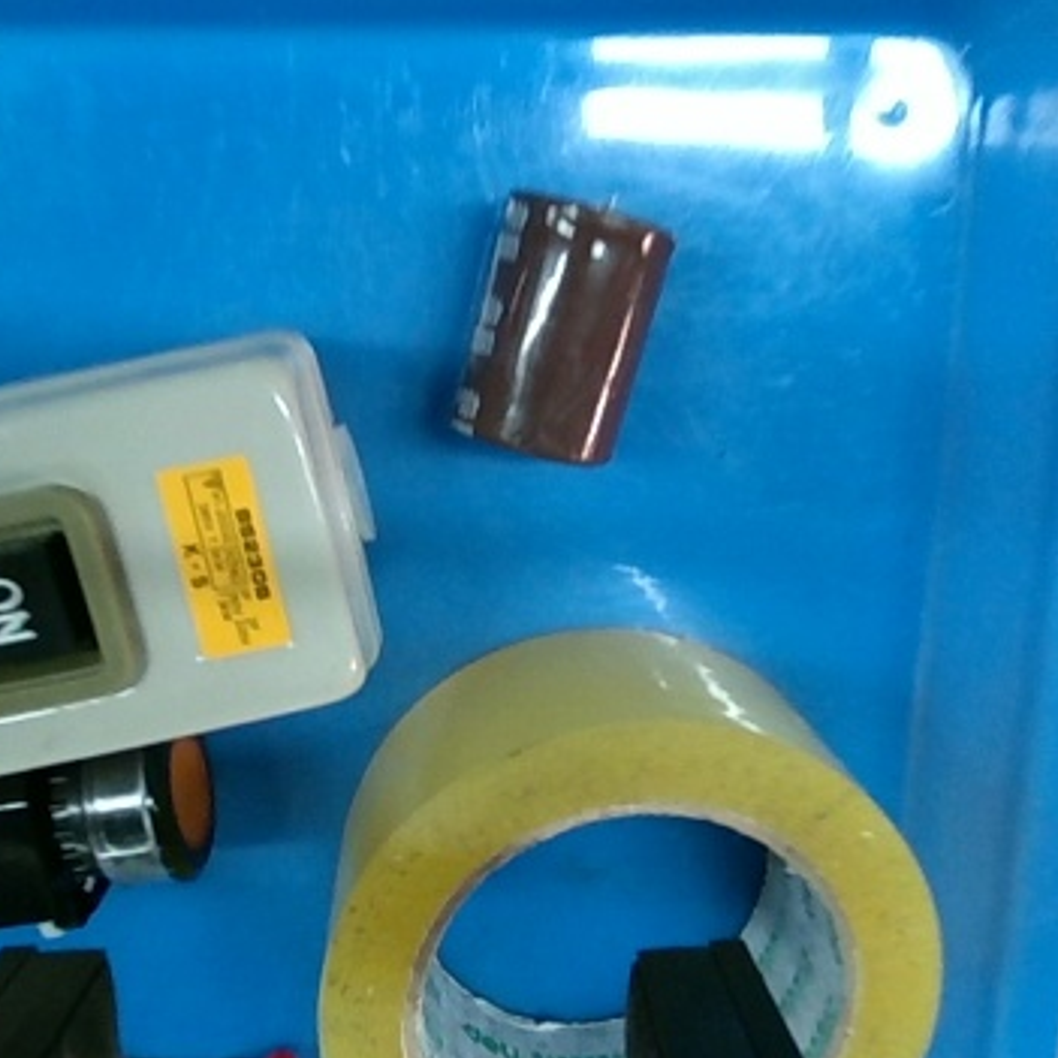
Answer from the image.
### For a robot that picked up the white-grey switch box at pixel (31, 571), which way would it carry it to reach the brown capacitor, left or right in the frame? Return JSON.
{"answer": "right"}

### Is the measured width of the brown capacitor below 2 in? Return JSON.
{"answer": true}

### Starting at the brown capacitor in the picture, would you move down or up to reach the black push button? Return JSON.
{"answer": "down"}

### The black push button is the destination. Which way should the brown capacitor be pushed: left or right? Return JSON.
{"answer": "left"}

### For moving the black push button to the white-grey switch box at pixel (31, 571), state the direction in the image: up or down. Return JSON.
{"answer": "up"}

